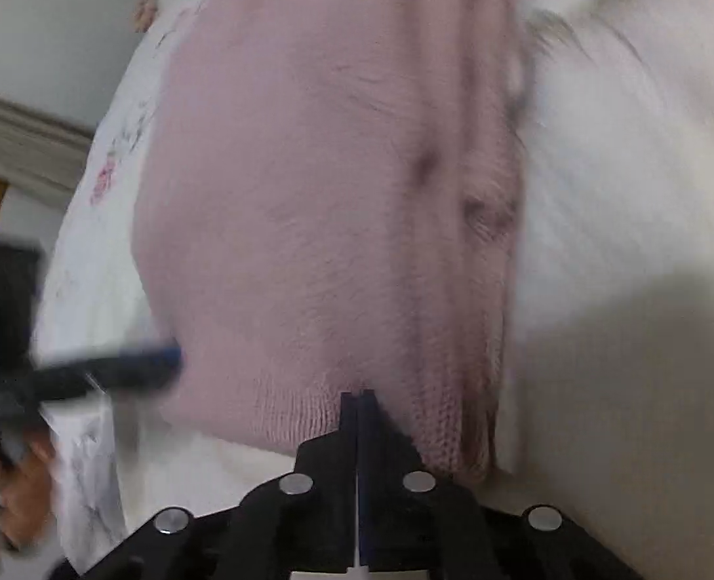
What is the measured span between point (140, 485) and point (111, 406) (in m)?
0.104

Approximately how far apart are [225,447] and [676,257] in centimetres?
18.2

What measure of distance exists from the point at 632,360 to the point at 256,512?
85mm

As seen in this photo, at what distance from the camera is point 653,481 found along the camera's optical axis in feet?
0.209

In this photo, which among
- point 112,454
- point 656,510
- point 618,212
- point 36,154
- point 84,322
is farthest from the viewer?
point 36,154

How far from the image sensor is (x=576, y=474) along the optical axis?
0.077 m

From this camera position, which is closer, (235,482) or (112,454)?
(235,482)

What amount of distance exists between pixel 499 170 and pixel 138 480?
0.913ft

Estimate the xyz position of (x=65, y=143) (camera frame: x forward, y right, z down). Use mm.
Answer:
(1264, -1184, -610)

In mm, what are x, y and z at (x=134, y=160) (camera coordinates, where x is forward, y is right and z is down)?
(527, -335, -197)

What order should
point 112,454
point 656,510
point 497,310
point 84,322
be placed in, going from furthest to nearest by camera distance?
point 84,322 > point 112,454 > point 497,310 > point 656,510

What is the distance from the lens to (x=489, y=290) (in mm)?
109

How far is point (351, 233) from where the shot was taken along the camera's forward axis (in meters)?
0.128

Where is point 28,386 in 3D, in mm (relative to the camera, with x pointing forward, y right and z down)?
(186, -205, 58)

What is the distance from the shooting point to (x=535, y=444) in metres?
0.087

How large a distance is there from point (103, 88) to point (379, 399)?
1.989m

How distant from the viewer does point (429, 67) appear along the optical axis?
127 millimetres

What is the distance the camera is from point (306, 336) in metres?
0.133

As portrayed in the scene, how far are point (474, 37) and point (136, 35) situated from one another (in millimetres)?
2204

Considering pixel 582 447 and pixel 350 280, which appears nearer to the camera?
pixel 582 447

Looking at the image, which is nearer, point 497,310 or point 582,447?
point 582,447

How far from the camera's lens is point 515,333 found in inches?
3.93

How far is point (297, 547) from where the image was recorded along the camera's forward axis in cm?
6.2
